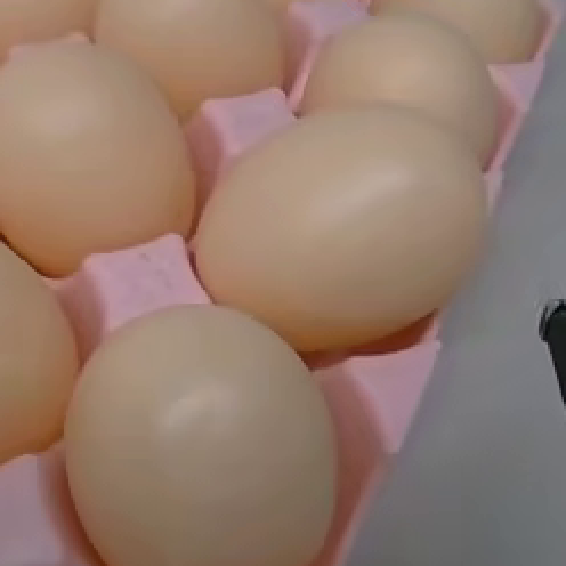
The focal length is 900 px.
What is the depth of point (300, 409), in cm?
12.1
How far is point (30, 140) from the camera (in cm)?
15.1
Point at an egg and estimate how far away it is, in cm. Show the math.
Position in the image: (201, 459)
Endpoints: (71, 495), (334, 429)
Apparent size = sqrt((334 - 71)**2 + (495 - 429)**2) = 271 px
Real size ~ 3.7 cm
Distance from the camera = focal length * real size / apparent size = 900 * 3.7 / 271 = 12.3 cm
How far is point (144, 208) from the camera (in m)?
0.15
